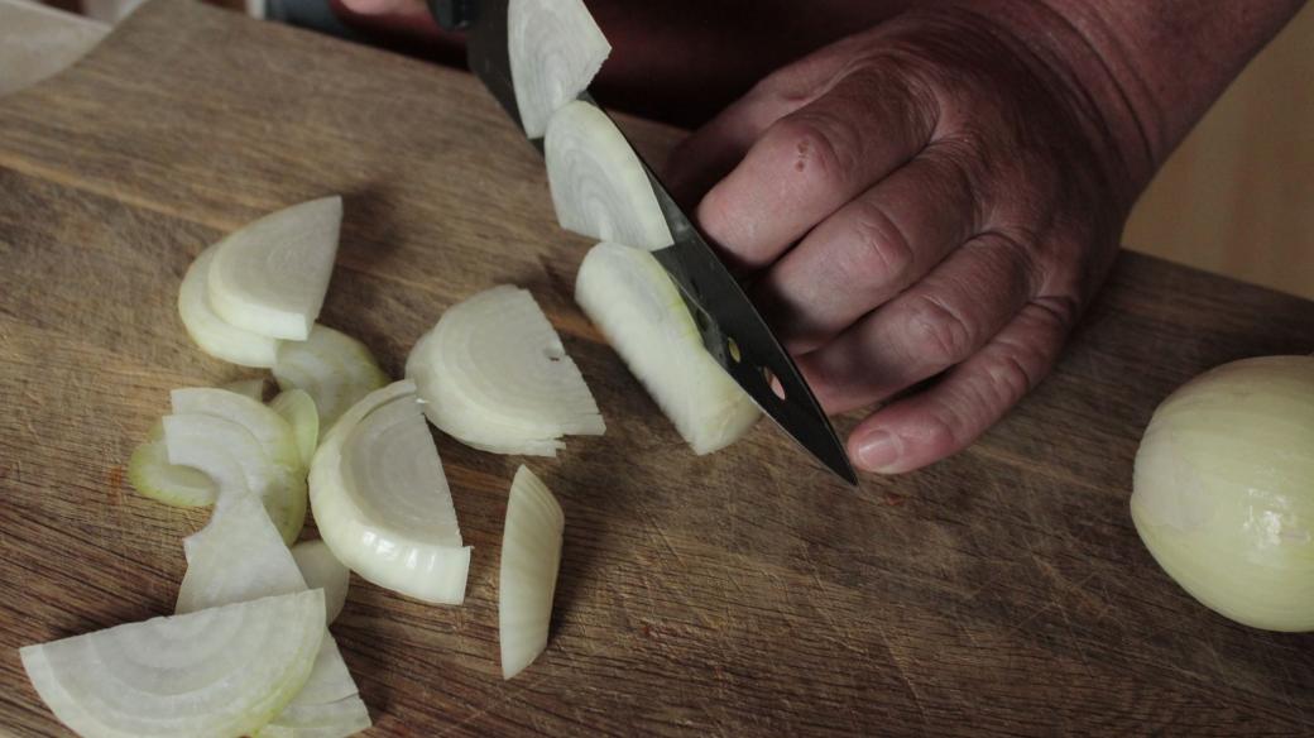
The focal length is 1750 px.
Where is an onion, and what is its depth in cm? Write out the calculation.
Pixel: (389, 499)
Edges: (355, 405), (431, 602)
Span in the image = sqrt((431 - 355)^2 + (602 - 405)^2) = 211 px
Real span ≈ 5.8 cm
Depth = focal length * real span / span in the image = 1750 * 5.8 / 211 = 48.1 cm
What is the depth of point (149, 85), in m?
0.598
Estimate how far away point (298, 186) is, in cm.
57.6
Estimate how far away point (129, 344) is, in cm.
52.5
